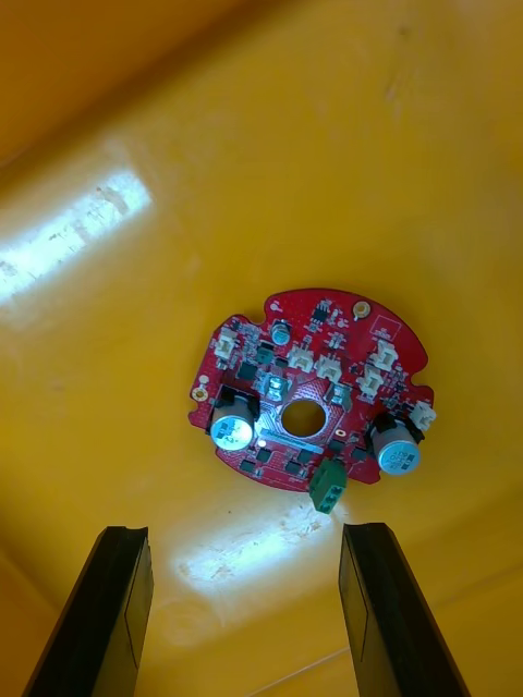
<question>The spot at <461, 637> or the spot at <362, 161>: which one is nearer the camera?</question>
<answer>The spot at <362, 161></answer>
<question>Give the depth of the spot at <501, 246> relative to the camera.</question>
<answer>Roughly 16.4 centimetres</answer>
<question>Give me the depth of the spot at <379, 505>.</question>
<answer>Roughly 19.2 centimetres</answer>
<question>Camera distance of the spot at <272, 66>?</question>
<answer>Roughly 14.5 centimetres</answer>
